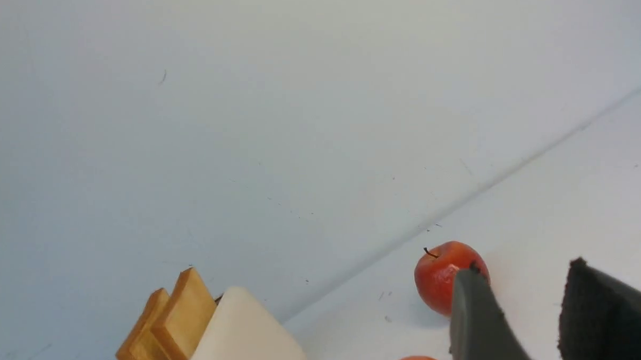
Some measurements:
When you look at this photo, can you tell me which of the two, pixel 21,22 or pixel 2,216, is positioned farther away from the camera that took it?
Pixel 2,216
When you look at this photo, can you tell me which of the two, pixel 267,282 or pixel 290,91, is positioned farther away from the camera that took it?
Pixel 267,282
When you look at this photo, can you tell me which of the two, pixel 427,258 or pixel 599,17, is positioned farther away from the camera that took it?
Pixel 599,17
